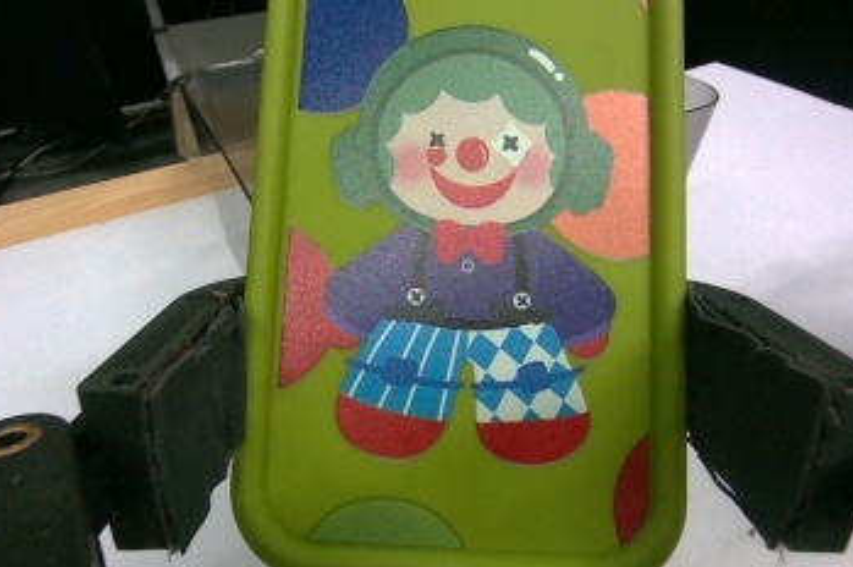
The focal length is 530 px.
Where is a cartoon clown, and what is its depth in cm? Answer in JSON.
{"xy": [470, 309], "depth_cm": 8.5}
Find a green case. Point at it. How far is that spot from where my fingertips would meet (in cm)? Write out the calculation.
Where the fingertips would meet: at (453, 328), depth ≈ 11.4 cm
Green case: at (460, 455), depth ≈ 8.4 cm
Forward = object depth − fingertip depth = 8.4 − 11.4 = -3.0 cm
Right of the fingertips ≈ -0.1 cm
Down from the fingertips ≈ 1.8 cm
Straight-line distance = √(forward² + right² + down²) = √((-3.0)² + (-0.1)² + 1.8²) = 3.5 cm
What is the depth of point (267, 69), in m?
0.09
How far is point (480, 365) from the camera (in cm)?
8.4
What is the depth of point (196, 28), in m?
1.48
